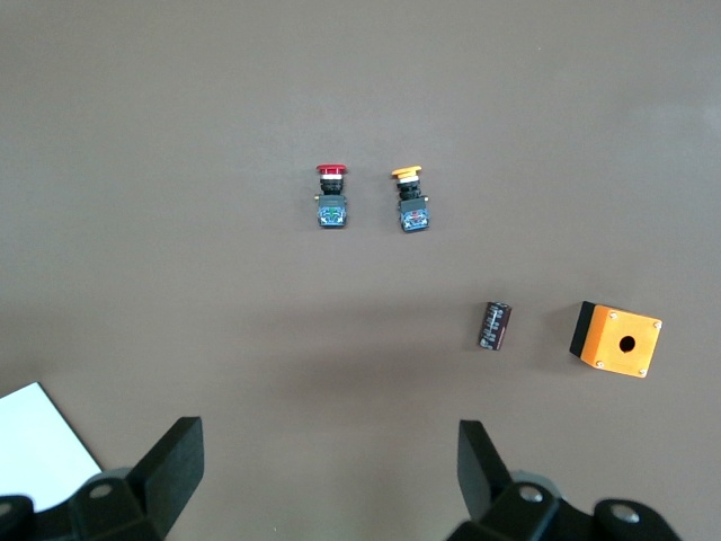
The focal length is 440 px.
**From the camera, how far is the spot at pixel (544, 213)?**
~58.6 cm.

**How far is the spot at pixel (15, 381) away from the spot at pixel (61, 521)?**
~65.6 cm.

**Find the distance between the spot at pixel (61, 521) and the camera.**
~10.3 cm.

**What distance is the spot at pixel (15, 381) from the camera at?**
~60.4 cm.

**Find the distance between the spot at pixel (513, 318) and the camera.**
~60.4 cm.

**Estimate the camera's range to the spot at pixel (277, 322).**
~60.0 cm.

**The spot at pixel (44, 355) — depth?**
~60.0 cm.

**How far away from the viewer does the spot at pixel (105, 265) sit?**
~58.5 cm.

